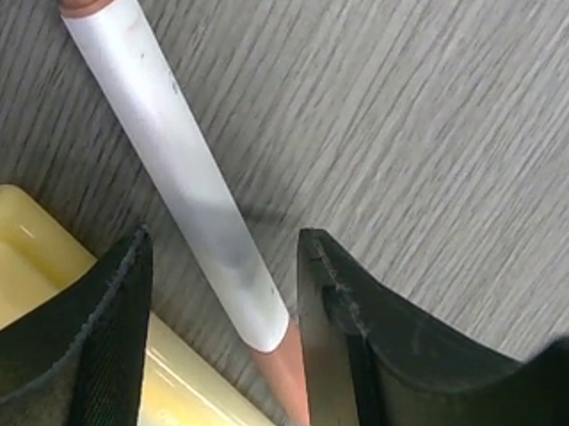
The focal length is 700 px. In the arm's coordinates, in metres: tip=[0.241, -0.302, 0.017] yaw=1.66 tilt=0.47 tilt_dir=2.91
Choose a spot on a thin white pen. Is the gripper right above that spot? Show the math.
Thin white pen: at (166, 148)
Going straight down, the gripper lands at: (229, 236)
Error right in the picture: about -0.013 m
Error up in the picture: about 0.023 m
Picture right, in the arm's axes = (cos(yaw), sin(yaw)) = (cos(1.66), sin(1.66)) = (-0.089, 0.996)
Picture up, in the arm's axes = (-sin(yaw), cos(yaw)) = (-0.996, -0.089)
Move = error right * picture right + error up * picture up = -0.013 * (-0.089, 0.996) + 0.023 * (-0.996, -0.089) = (-0.022, -0.015) m
New position = tip + move = (0.241, -0.302) + (-0.022, -0.015) = (0.219, -0.317) m
Distance to move = sqrt((-0.022)^2 + (-0.015)^2) = 0.027 m
Lined up (within 0.02 m)? 0.027 >= 0.02, so no
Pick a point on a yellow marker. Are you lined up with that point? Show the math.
Yellow marker: at (191, 407)
Going straight down, the gripper lands at: (229, 236)
Error right in the picture: about -0.010 m
Error up in the picture: about -0.038 m
Picture right, in the arm's axes = (cos(yaw), sin(yaw)) = (cos(1.66), sin(1.66)) = (-0.089, 0.996)
Picture up, in the arm's axes = (-sin(yaw), cos(yaw)) = (-0.996, -0.089)
Move = error right * picture right + error up * picture up = -0.010 * (-0.089, 0.996) + (-0.038) * (-0.996, -0.089) = (0.039, -0.007) m
New position = tip + move = (0.241, -0.302) + (0.039, -0.007) = (0.280, -0.309) m
Distance to move = sqrt(0.039^2 + (-0.007)^2) = 0.040 m
Lined up (within 0.02 m)? 0.040 >= 0.02, so no
